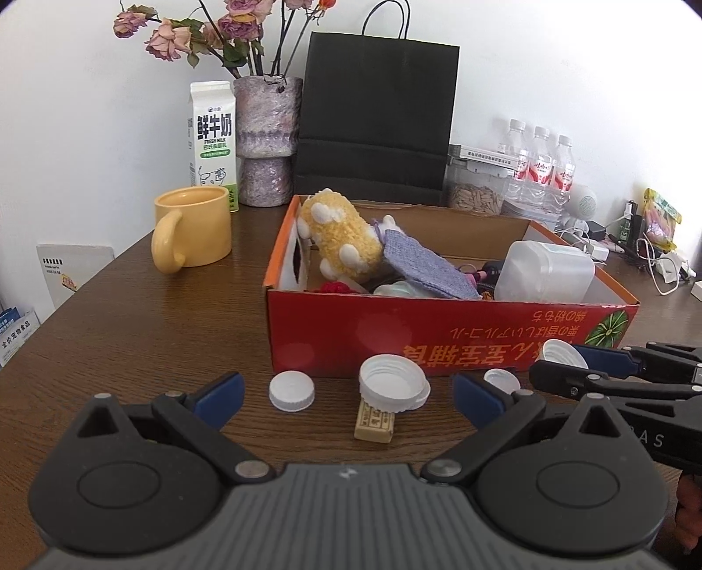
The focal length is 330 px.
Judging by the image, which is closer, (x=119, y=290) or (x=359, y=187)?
(x=119, y=290)

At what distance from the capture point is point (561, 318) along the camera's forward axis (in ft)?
0.69

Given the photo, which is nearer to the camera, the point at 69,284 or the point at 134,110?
the point at 134,110

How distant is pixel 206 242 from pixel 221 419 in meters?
0.29

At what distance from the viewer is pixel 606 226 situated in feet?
2.13

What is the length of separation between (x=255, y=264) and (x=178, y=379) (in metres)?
0.19

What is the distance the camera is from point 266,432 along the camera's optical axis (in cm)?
18.2

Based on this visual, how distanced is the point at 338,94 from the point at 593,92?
1.962ft

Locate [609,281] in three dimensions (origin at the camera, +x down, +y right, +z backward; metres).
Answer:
(-0.012, 0.271, -0.262)

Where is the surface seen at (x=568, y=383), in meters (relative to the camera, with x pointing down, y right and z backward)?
(0.051, 0.123, -0.149)

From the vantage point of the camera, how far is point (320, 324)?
0.651ft

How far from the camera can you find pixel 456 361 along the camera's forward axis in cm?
22.6

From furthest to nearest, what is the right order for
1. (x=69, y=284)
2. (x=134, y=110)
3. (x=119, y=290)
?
(x=69, y=284) > (x=134, y=110) > (x=119, y=290)

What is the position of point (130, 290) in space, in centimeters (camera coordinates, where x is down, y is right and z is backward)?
(-0.3, -23.8, -30.0)

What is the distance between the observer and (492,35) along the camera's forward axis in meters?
0.47

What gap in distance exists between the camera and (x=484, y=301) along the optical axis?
0.643 ft

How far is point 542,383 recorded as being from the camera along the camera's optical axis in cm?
16.7

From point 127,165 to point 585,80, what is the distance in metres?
1.11

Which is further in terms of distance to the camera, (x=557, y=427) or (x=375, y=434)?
(x=375, y=434)

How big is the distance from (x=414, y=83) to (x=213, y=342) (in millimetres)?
487

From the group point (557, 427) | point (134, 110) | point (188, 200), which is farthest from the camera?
point (134, 110)

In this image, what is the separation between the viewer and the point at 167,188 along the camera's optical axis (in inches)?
26.08

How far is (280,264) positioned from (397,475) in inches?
6.98
